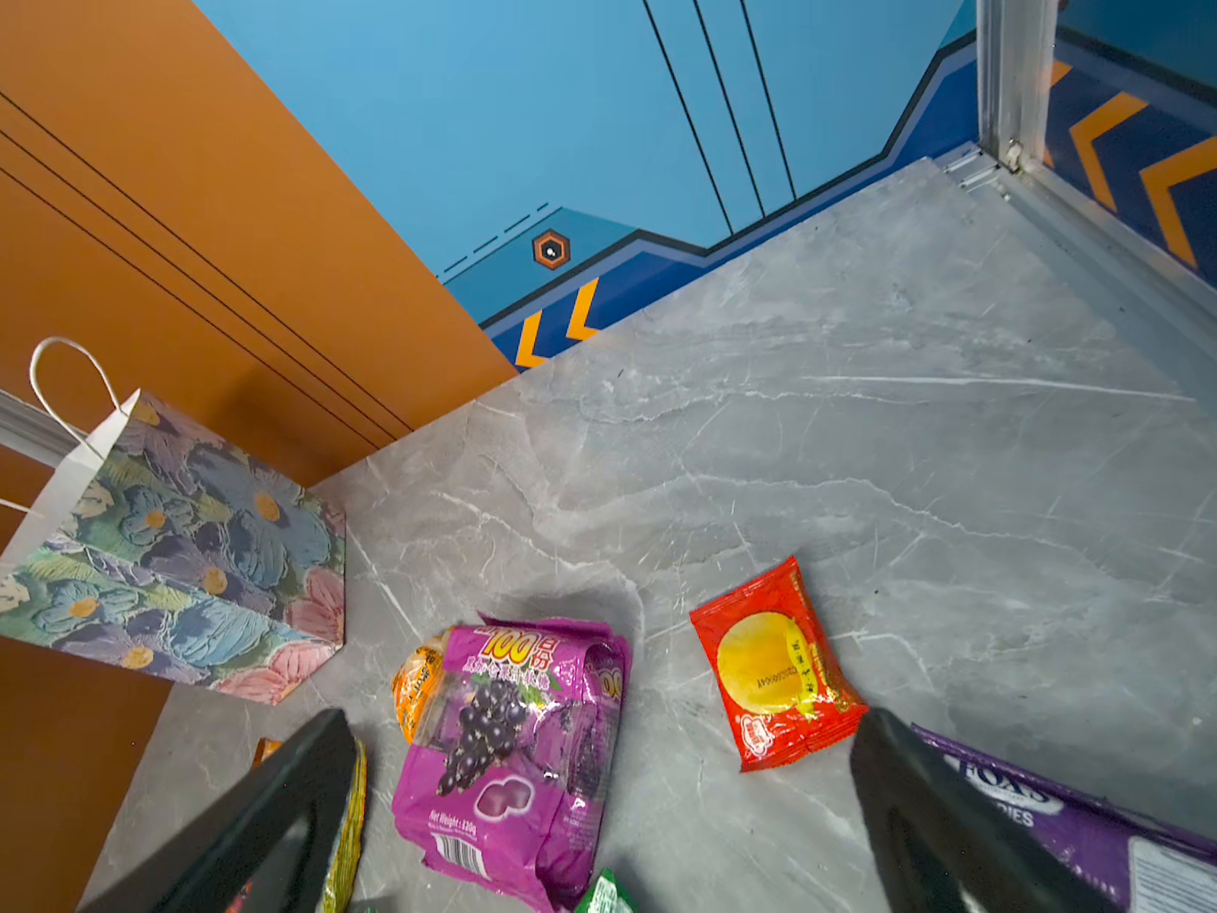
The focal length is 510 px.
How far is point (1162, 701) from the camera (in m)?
0.24
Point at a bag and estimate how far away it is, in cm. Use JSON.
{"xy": [169, 568], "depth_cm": 46.4}
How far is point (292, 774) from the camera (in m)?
0.08
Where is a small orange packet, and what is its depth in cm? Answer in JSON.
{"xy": [792, 705], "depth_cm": 30.7}
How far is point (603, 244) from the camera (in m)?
0.59
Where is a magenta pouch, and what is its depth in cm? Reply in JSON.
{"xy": [508, 762], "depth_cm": 34.2}
